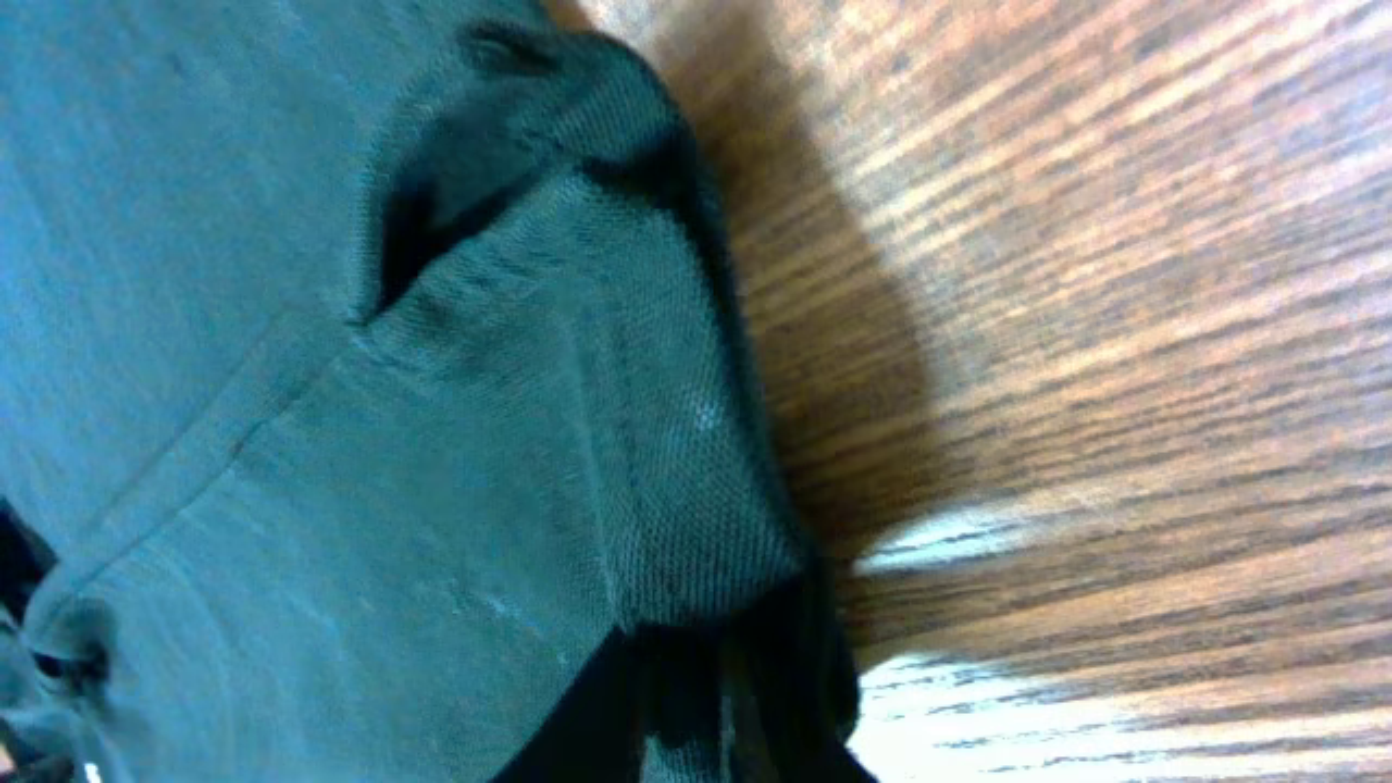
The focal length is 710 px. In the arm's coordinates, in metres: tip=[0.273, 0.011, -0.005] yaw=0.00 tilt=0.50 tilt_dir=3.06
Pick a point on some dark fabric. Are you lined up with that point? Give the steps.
Dark fabric: at (427, 536)
Where the gripper would land: (713, 615)
Offset right in the picture ≈ -0.057 m
Offset up in the picture ≈ -0.004 m
Picture right, in the arm's axes = (cos(yaw), sin(yaw)) = (cos(0.00), sin(0.00)) = (1.000, 0.000)
Picture up, in the arm's axes = (-sin(yaw), cos(yaw)) = (0.000, 1.000)
Move = offset right × picture right + offset up × picture up = -0.057 × (1.000, 0.000) + (-0.004) × (0.000, 1.000) = (-0.057, -0.004) m
Goal = tip + move = (0.273, 0.011) + (-0.057, -0.004) = (0.216, 0.007) m
Distance to move = √((-0.057)² + (-0.004)²) = 0.057 m
Lined up (within 0.02 m)? 0.057 ≥ 0.02, so no
